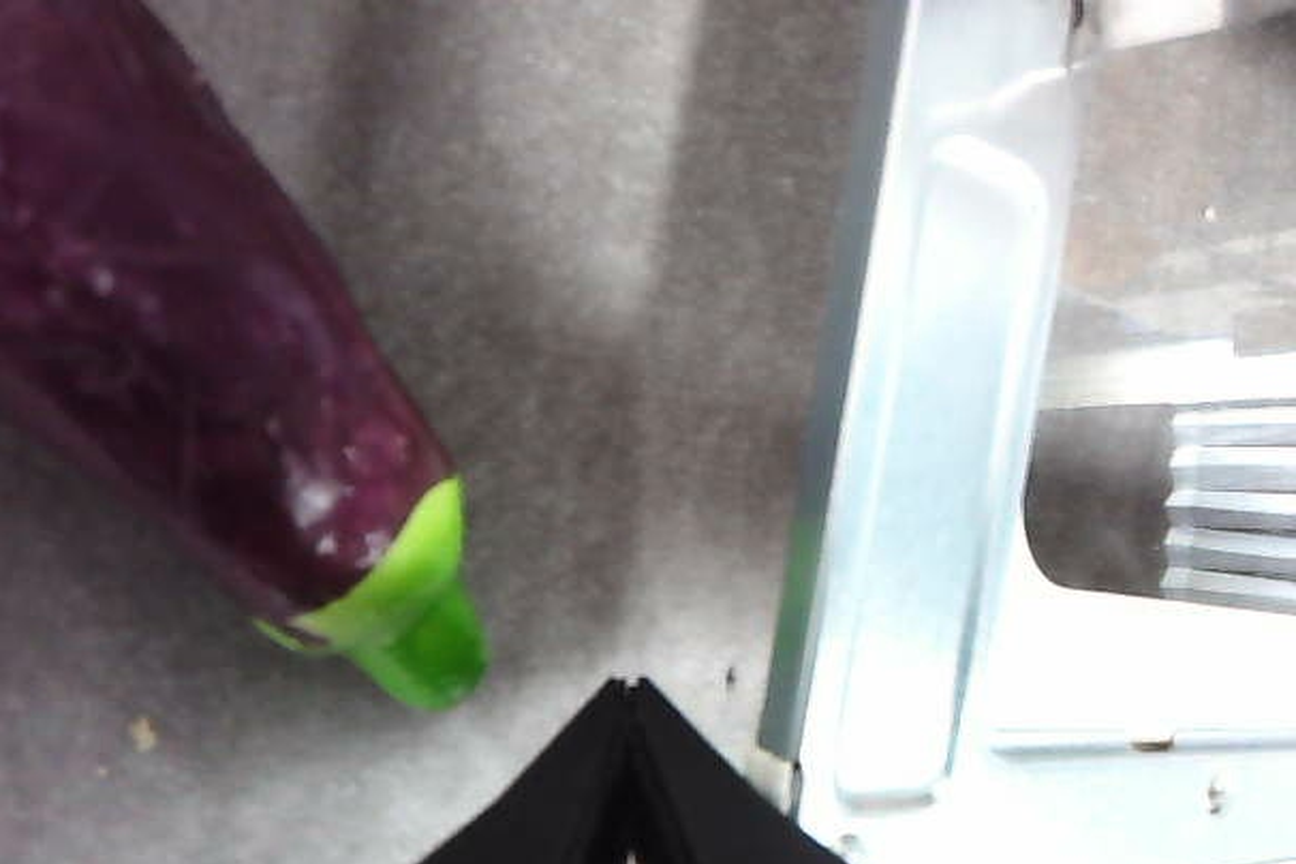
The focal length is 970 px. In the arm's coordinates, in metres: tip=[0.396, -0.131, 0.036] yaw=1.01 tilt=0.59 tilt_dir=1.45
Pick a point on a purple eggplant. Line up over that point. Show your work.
Purple eggplant: at (133, 289)
Spot straight below the gripper: (555, 702)
Error right in the image ≈ -0.054 m
Error up in the image ≈ 0.054 m
Image right, in the arm's axes = (cos(yaw), sin(yaw)) = (cos(1.01), sin(1.01)) = (0.532, 0.847)
Image up, in the arm's axes = (-sin(yaw), cos(yaw)) = (-0.847, 0.532)
Move = error right * image right + error up * image up = -0.054 * (0.532, 0.847) + 0.054 * (-0.847, 0.532) = (-0.074, -0.017) m
Target = tip + move = (0.396, -0.131) + (-0.074, -0.017) = (0.322, -0.148) m
Distance to move = sqrt((-0.074)^2 + (-0.017)^2) = 0.076 m
Lined up before moving (within 0.02 m)? 0.076 >= 0.02, so no
